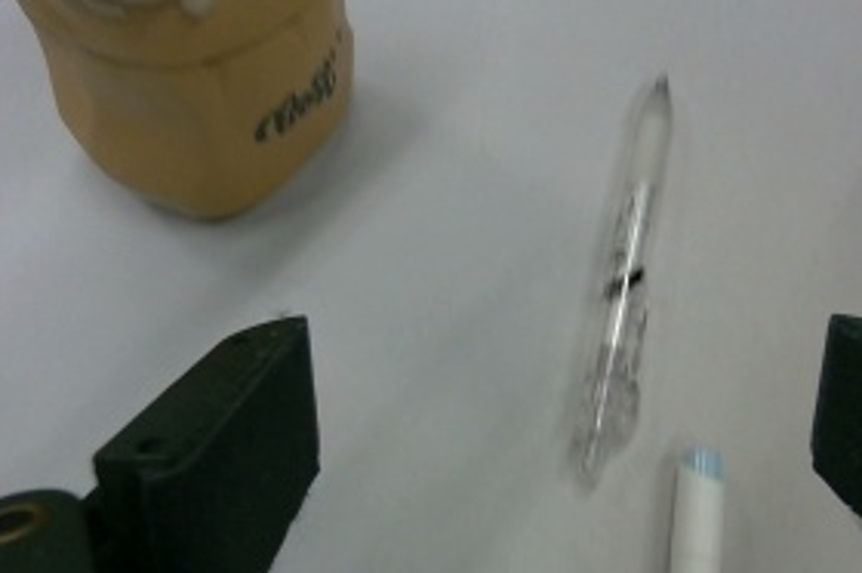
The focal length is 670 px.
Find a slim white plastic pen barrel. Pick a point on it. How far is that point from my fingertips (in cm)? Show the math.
Where the fingertips would meet: at (571, 349), depth ≈ 11.4 cm
Slim white plastic pen barrel: at (697, 500), depth ≈ 18.0 cm
Forward = object depth - fingertip depth = 18.0 - 11.4 = 6.6 cm
Right of the fingertips ≈ 4.0 cm
Down from the fingertips ≈ 4.5 cm
Distance = √(forward² + right² + down²) = √(6.6² + 4.0² + 4.5²) = 8.9 cm
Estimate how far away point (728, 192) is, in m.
0.234
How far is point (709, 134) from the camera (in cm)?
24.5
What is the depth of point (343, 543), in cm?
16.8
